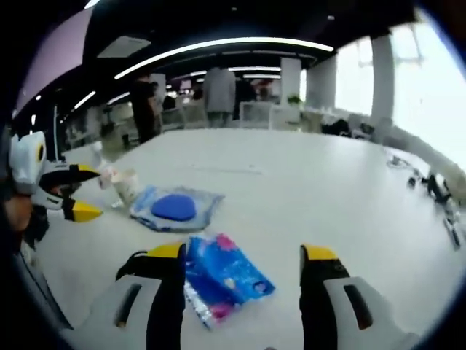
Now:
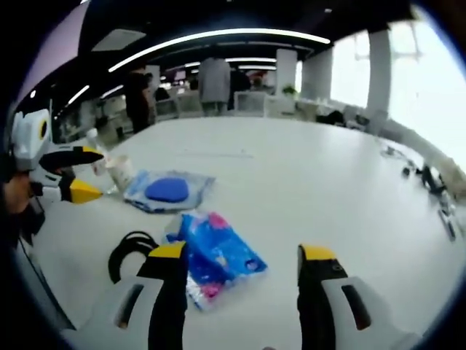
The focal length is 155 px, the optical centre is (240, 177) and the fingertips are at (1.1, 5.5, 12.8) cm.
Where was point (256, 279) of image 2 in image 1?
[265, 302]
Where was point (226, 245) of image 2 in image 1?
[234, 267]
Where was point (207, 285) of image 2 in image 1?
[216, 306]
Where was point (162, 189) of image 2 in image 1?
[169, 207]
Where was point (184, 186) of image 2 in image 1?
[191, 204]
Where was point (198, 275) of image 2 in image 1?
[206, 296]
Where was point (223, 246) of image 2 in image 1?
[232, 268]
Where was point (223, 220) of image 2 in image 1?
[231, 242]
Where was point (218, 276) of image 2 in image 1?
[227, 298]
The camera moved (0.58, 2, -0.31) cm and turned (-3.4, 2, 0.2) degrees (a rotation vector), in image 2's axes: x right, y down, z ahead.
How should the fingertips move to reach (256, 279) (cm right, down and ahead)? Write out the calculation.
In image 1: (265, 302)
Lens distortion: too large to triangulate
Depth by eye ≈ 16.8 cm
Right of the camera ≈ 2.1 cm
Down from the camera ≈ 13.2 cm
Offset = (right, down, depth) - fingertips = (2.1, 13.2, 16.8) - (1.1, 5.5, 12.8) = (1.0, 7.7, 4.0) cm
Between the fingers? no
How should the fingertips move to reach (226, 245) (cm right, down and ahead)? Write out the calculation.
In image 1: (234, 267)
Lens distortion: too large to triangulate
Depth by eye ≈ 20.3 cm
Right of the camera ≈ -2.0 cm
Down from the camera ≈ 9.5 cm
Offset = (right, down, depth) - fingertips = (-2.0, 9.5, 20.3) - (1.1, 5.5, 12.8) = (-3.1, 4.0, 7.5) cm
Between the fingers? no
